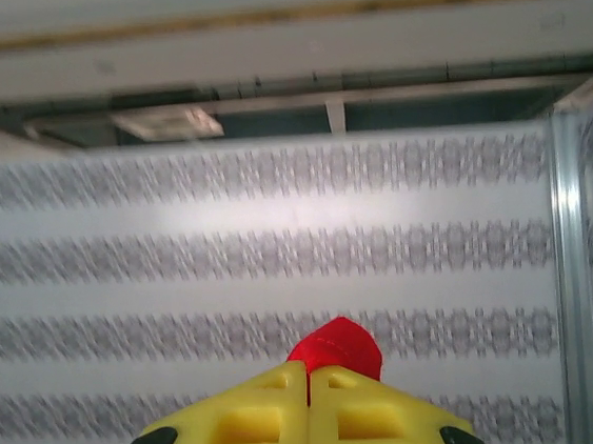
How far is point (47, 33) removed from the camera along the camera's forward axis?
7.550 feet

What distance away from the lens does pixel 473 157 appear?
0.65 m

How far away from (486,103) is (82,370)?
3784 millimetres

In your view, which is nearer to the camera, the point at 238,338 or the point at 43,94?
the point at 238,338

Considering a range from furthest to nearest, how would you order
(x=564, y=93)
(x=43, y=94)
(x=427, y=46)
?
1. (x=564, y=93)
2. (x=43, y=94)
3. (x=427, y=46)

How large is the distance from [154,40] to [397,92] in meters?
1.93

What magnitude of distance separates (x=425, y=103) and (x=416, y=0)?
63.75 inches

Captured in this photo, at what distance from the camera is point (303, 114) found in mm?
3648

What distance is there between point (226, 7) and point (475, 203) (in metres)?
2.00

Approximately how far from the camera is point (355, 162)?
0.67m

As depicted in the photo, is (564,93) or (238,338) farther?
(564,93)

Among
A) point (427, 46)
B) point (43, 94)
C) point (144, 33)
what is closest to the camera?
point (144, 33)

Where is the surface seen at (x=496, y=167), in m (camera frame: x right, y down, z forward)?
(0.312, -0.085, 0.639)

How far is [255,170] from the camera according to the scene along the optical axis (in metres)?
0.69

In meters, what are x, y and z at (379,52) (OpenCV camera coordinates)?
(0.533, -1.088, 2.643)

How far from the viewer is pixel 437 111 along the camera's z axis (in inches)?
145.32

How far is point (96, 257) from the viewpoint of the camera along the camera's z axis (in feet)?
2.37

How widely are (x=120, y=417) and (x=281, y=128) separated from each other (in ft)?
10.49

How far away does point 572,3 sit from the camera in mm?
2217

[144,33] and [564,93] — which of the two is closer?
[144,33]

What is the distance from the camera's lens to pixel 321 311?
668 millimetres

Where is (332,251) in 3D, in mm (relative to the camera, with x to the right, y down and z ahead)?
(58, 49, 671)

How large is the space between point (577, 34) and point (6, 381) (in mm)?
3182
